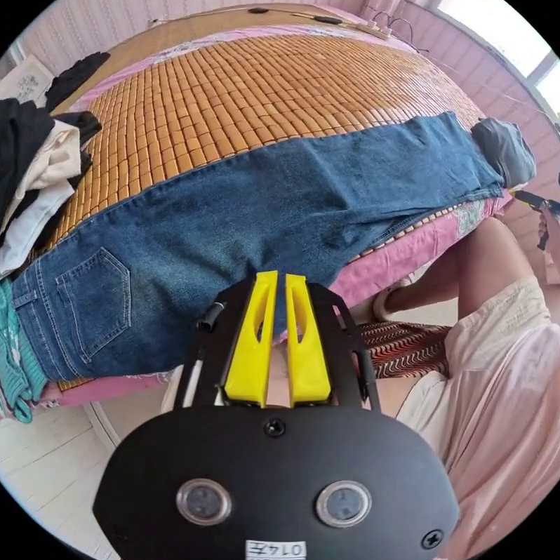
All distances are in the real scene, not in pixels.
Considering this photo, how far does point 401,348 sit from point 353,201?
48.4cm

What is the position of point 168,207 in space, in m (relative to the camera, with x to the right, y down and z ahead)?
(-0.197, -0.126, 0.304)

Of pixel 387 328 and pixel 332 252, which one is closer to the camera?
pixel 332 252

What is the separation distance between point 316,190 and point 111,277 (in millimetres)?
387

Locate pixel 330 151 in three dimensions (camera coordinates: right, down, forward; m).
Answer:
(0.102, -0.261, 0.346)

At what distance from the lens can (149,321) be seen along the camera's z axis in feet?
0.868

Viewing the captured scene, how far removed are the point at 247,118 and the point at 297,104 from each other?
0.455 feet

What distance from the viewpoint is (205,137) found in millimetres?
346

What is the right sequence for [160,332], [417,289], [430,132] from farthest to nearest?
[417,289] → [430,132] → [160,332]

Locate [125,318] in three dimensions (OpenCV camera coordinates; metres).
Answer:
(-0.251, 0.065, 0.263)

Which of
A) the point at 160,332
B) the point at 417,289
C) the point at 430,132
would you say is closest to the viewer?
the point at 160,332

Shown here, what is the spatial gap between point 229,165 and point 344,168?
223mm

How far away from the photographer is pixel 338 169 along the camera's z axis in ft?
1.117

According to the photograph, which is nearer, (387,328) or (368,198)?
(368,198)

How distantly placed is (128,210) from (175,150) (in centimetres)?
16.3

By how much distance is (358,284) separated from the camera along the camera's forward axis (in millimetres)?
347

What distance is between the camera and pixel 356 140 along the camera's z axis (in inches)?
14.06

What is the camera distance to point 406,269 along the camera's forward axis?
365 mm

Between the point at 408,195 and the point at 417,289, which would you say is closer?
the point at 408,195

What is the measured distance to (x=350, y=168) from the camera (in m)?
0.344

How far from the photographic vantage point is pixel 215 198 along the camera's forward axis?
309mm

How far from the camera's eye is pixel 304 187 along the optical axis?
12.86 inches

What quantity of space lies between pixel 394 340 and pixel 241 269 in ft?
2.045
